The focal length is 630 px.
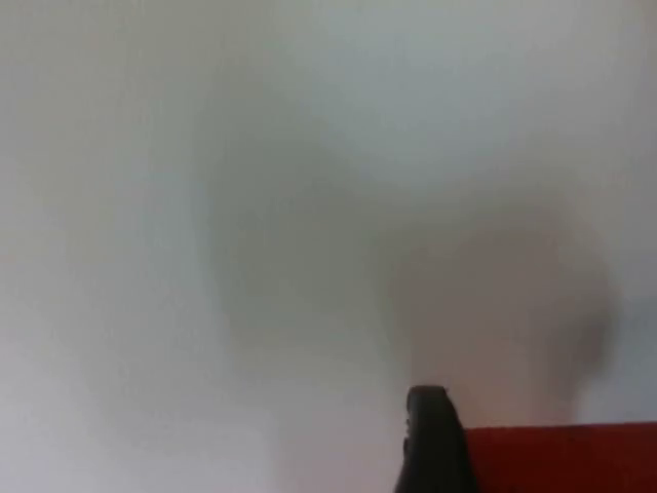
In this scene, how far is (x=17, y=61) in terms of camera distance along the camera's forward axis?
0.350 feet

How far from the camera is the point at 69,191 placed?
4.52 inches

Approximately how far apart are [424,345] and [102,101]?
0.268 feet

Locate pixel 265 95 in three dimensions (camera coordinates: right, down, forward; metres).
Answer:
(-0.012, -0.030, 0.116)

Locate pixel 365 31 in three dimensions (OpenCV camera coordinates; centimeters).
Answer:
(0.6, -4.2, 11.6)

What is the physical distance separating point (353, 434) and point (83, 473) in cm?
5.7

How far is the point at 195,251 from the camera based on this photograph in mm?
123

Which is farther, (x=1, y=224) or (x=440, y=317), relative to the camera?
(x=440, y=317)

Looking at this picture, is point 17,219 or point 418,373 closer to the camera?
point 17,219

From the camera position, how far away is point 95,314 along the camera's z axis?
0.122 m

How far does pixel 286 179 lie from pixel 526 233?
0.053 meters

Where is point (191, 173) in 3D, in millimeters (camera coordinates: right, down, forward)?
(-26, -16, 118)

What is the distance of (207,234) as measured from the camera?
0.122 m

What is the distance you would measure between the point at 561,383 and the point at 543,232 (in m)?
0.038

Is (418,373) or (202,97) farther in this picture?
(418,373)

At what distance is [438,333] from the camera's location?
0.139 m

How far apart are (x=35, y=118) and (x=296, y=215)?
0.049 metres

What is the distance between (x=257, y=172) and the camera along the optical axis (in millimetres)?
120

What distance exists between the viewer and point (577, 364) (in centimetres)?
14.8

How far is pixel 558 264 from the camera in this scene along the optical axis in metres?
0.140
